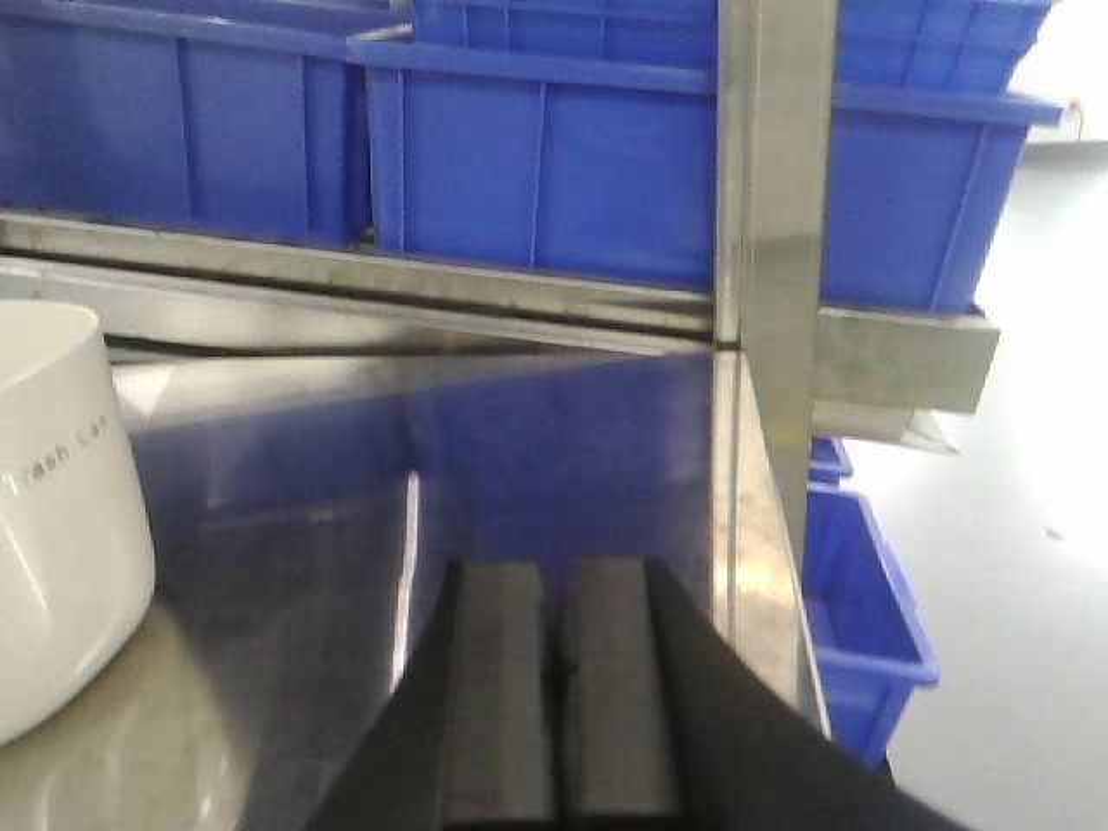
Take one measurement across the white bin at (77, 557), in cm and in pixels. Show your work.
Physical size ≈ 13.3 cm
Opposite edges: (77, 305), (77, 693)
Size in the image = 693 - 305 = 388 px
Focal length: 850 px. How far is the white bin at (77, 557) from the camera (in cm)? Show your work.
Distance = focal length · physical size / size in the image = 850 · 13.3 / 388 = 29.1 cm
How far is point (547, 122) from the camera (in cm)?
56.7
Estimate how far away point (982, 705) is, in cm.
119.0
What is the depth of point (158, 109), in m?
0.650
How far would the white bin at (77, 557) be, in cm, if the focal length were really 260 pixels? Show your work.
Distance = focal length · physical size / size in the image = 260 · 13.3 / 388 = 8.9 cm
